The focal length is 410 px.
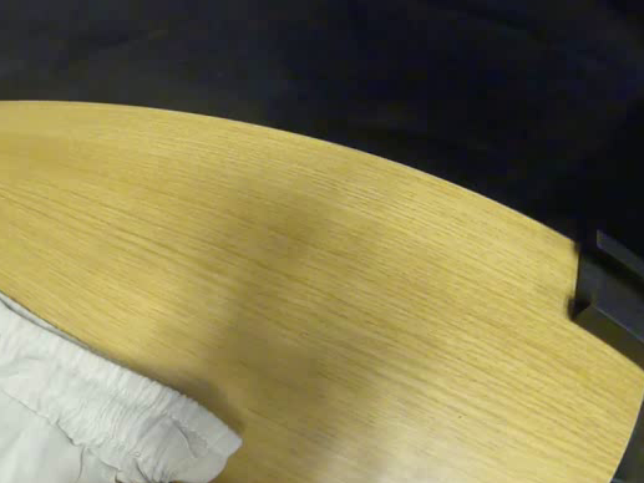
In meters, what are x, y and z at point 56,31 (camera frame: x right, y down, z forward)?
(-0.249, -0.294, 0.324)

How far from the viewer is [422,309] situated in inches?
6.97

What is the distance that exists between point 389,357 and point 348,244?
63 millimetres

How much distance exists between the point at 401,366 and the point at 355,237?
0.072 metres

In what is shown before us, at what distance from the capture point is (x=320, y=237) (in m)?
0.198

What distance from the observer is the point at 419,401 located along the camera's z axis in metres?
0.153

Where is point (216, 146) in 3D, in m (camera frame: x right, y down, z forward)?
(-0.061, -0.069, 0.239)

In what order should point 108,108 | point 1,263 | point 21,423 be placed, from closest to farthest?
point 21,423 → point 1,263 → point 108,108

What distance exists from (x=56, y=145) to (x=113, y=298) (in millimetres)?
177

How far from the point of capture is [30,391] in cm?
13.5

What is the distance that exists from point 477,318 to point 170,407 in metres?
0.144

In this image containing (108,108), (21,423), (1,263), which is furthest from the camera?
(108,108)

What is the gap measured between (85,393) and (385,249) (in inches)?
6.26

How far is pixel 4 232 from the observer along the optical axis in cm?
20.4

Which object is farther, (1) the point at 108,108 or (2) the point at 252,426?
(1) the point at 108,108

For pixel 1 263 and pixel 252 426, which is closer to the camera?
pixel 252 426

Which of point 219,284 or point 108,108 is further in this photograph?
point 108,108

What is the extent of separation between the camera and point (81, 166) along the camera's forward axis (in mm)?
237

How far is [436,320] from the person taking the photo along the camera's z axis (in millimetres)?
174

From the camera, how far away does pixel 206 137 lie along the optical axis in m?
0.244

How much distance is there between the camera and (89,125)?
267 mm

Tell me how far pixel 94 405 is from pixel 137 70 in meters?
0.492

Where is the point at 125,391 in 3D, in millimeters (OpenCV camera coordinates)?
(-79, 70, 138)
